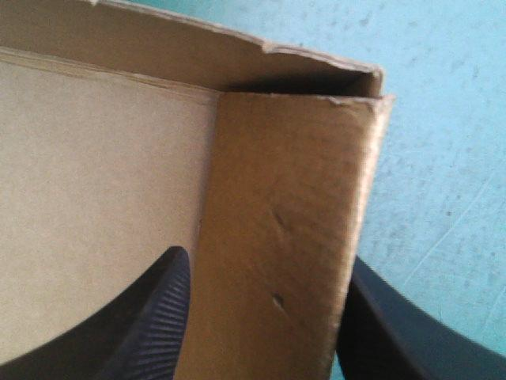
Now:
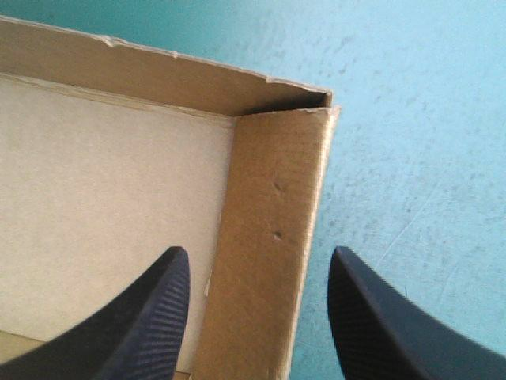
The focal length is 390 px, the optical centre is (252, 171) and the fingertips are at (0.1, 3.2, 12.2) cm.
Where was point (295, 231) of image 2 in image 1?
[309, 311]
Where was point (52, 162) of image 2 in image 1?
out of view
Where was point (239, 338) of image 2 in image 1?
out of view
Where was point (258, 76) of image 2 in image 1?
[249, 40]
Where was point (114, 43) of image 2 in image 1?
out of view
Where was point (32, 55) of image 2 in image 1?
out of view
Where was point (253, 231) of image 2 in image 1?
[241, 275]
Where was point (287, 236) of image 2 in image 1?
[295, 312]
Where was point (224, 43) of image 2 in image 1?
out of view
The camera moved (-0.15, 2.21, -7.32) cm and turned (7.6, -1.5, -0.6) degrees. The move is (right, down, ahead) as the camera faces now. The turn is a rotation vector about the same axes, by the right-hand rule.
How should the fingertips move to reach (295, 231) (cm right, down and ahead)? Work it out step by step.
Match in image 1: (309, 311)
Lens distortion: small
Corrected for the turn = (309, 311) rotated by (-7.6, 1.5, 0.6) degrees = (321, 374)
Disparity in y = 374 − 231 = 143 px
Pixels from centre = 374 − 171 = 203 px
Depth = (focal length × move down − pixels from centre × move ahead) / disparity = (390 × 2.21 − 203 × (-7.32)) / 143 = (861.9 − (-1485.96)) / 143 = 2347.86 / 143 = 16.4 cm
Right of the camera = (x − centre x) × depth / focal length = (295 − 252) × 16.4 / 390 = 1.8 cm
Down from the camera = (y − centre y) × depth / focal length = (231 − 171) × 16.4 / 390 = 2.5 cm
From the fingertips = (right, down, depth) − fingertips = (1.8, 2.5, 16.4) − (0.1, 3.2, 12.2) = (1.7, -0.7, 4.2) cm
Would closing now pinch that exact spot? no
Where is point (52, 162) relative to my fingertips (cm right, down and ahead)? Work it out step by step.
Match in image 1: out of view, so can't triangulate
Depth by eye ≈ 27.3 cm
Right of the camera ≈ -13.8 cm
Down from the camera ≈ -0.6 cm
From the fingertips = (right, down, depth) − fingertips = (-13.8, -0.6, 27.3) − (0.1, 3.2, 12.2) = (-13.9, -3.8, 15.1) cm
Would closing now pinch that exact spot? no
